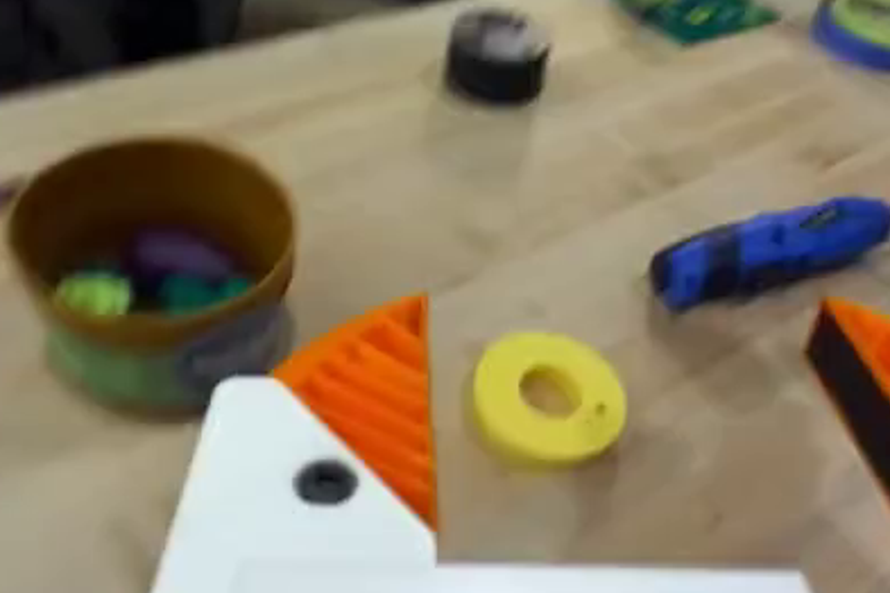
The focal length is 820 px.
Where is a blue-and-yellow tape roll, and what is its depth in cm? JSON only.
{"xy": [882, 28], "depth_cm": 83.3}
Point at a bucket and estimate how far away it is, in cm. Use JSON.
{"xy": [148, 361], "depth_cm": 38.6}
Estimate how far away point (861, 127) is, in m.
0.749
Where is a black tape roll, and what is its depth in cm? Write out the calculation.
Location: (494, 44)
Opposite edges: (450, 47), (543, 65)
Apparent size = √((543 − 450)² + (65 − 47)²) = 95 px
Real size ≈ 7.8 cm
Depth = focal length × real size / apparent size = 820 × 7.8 / 95 = 67.3 cm
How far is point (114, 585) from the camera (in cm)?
37.9
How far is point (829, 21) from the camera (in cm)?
84.7
